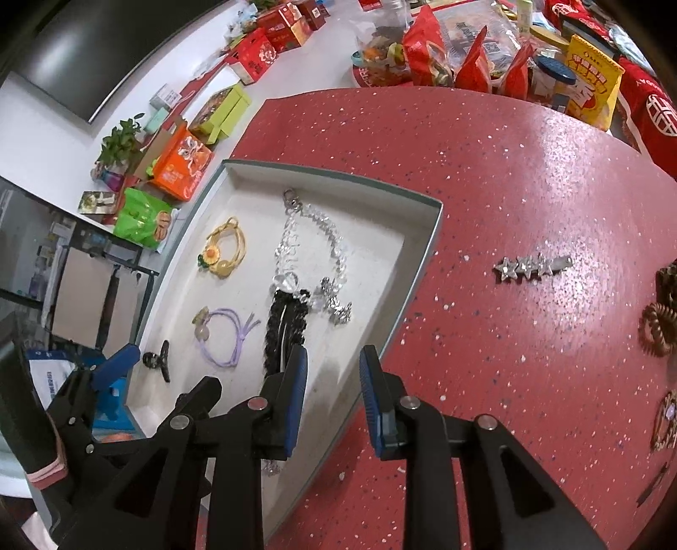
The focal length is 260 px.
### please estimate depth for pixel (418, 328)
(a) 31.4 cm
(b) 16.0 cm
(b) 16.0 cm

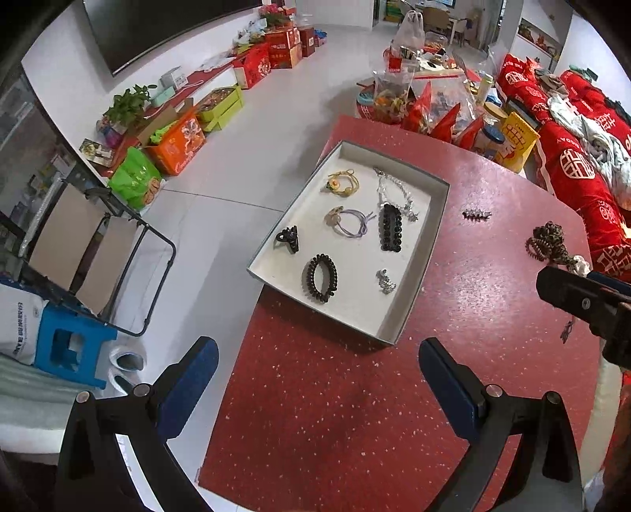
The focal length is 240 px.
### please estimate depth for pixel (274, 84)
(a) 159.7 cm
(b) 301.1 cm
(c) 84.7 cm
(a) 159.7 cm

